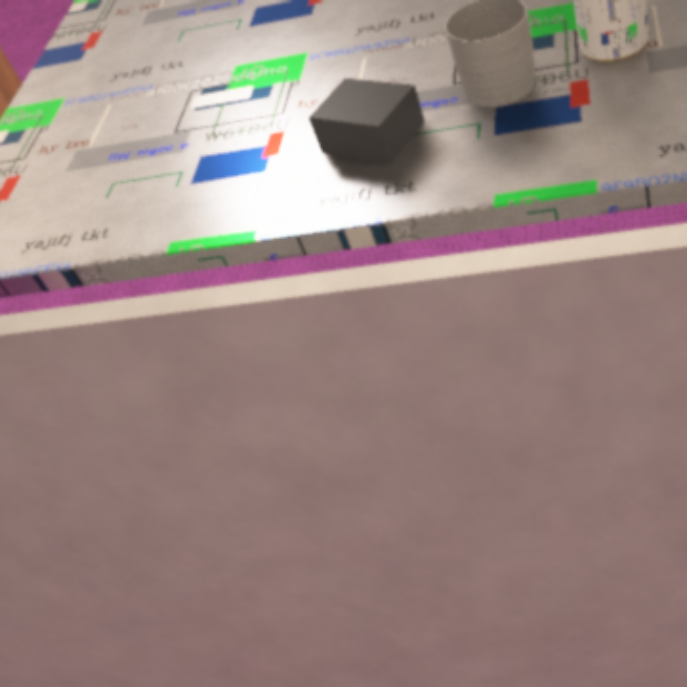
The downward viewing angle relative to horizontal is 43°.
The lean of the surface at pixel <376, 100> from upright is 90°.
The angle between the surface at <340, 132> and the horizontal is 89°.
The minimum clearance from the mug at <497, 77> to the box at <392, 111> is 51 millimeters.
